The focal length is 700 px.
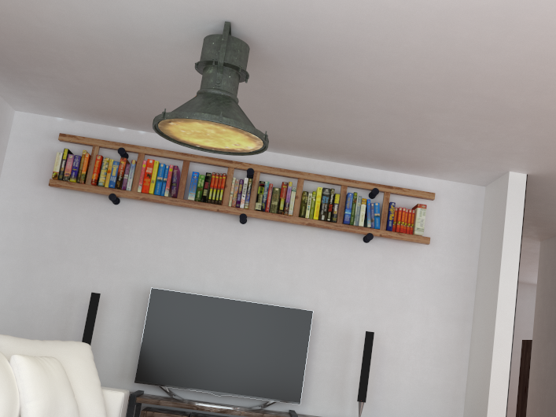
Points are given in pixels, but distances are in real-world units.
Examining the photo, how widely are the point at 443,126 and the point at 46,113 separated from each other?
3.12 m

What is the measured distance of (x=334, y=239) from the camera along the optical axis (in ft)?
18.4

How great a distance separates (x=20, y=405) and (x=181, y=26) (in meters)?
2.03

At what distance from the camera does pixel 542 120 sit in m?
4.10

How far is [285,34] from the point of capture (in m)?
3.52

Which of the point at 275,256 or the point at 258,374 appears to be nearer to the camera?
the point at 258,374

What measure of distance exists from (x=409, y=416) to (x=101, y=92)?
10.9 feet

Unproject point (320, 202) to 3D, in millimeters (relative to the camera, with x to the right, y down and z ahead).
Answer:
(336, -46, 5490)

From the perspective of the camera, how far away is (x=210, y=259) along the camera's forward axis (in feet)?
18.1

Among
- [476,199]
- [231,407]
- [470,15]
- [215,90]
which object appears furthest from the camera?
[476,199]

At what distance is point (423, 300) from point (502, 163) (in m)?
1.28

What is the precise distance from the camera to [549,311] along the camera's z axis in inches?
280

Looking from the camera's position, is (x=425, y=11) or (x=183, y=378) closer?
(x=425, y=11)

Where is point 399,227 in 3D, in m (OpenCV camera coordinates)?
(0.97, 0.15, 5.47)

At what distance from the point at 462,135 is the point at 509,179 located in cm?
85

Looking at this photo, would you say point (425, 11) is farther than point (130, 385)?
No

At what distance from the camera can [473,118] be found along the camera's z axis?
13.9 feet

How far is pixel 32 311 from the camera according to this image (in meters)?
5.40

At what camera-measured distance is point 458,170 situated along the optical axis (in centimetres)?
539

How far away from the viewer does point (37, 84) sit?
4.94 m

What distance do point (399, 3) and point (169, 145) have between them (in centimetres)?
303

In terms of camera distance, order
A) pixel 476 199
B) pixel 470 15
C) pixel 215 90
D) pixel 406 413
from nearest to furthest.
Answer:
pixel 470 15, pixel 215 90, pixel 406 413, pixel 476 199

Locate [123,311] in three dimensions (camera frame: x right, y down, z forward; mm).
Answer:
(-1180, 796, 5430)
